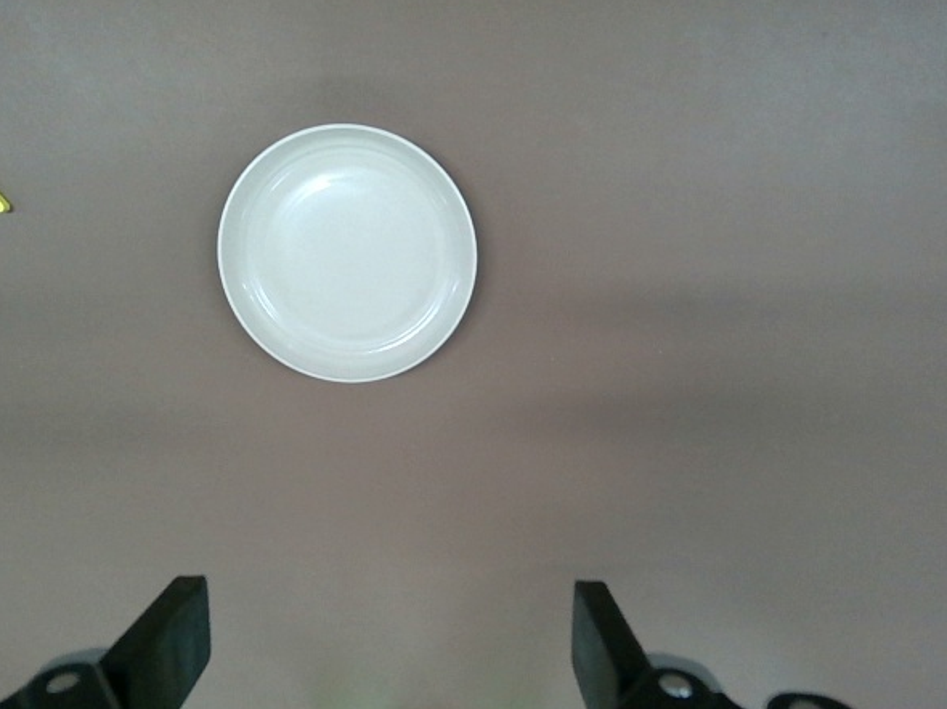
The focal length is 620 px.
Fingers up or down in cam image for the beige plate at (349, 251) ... Up
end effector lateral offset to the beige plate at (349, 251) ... Left 0.056 metres
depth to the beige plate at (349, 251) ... 0.496 metres
